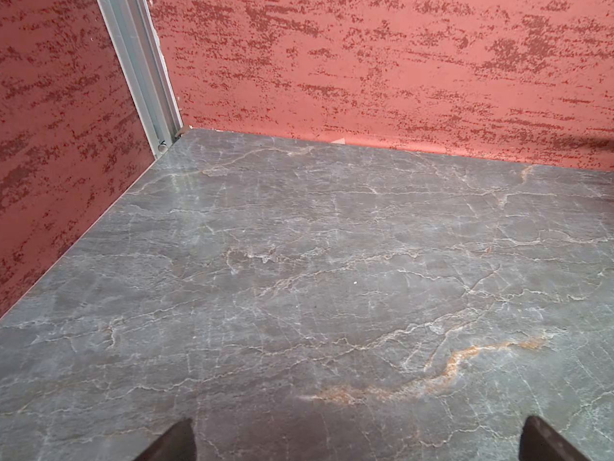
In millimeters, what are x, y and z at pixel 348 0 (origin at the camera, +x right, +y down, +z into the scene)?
(46, -225, 353)

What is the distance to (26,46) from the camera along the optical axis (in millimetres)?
321

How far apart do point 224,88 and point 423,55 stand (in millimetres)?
250

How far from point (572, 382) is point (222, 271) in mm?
257

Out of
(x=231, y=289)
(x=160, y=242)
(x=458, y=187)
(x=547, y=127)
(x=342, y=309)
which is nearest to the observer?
(x=342, y=309)

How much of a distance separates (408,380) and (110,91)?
421 millimetres

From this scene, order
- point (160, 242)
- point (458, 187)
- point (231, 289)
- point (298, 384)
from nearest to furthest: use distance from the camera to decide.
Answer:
1. point (298, 384)
2. point (231, 289)
3. point (160, 242)
4. point (458, 187)

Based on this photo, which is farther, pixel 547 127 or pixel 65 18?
pixel 547 127

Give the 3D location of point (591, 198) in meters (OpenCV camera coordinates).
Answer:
(0.315, -0.034, 0.320)

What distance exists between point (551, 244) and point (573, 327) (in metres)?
0.09

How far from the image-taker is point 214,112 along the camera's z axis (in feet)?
1.55

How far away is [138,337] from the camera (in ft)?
0.76

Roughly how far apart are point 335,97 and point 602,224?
0.33 meters

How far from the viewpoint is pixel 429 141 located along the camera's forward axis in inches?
16.74

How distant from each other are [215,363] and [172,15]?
0.37 metres

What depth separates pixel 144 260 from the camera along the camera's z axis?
0.930 feet

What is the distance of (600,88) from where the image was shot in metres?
0.34

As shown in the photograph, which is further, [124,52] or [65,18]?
[124,52]

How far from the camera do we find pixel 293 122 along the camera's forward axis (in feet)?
1.50

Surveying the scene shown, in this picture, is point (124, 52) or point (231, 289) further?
point (124, 52)

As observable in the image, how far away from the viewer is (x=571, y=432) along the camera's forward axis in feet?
0.53

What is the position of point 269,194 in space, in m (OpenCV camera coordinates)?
(-0.035, -0.033, 0.344)

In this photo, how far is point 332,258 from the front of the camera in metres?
0.27
